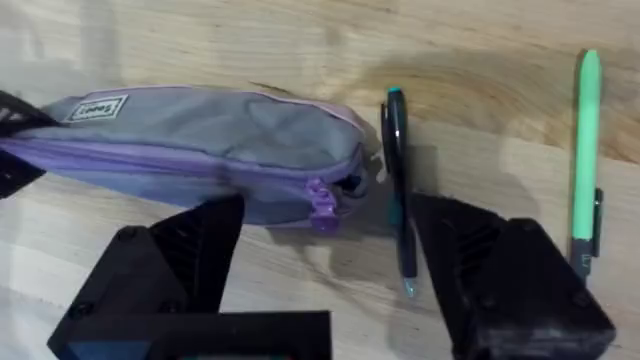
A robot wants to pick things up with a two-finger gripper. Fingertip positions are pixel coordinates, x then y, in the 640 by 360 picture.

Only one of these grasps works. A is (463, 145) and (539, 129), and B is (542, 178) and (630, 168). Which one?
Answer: B

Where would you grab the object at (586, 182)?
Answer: [[554, 166], [612, 165]]

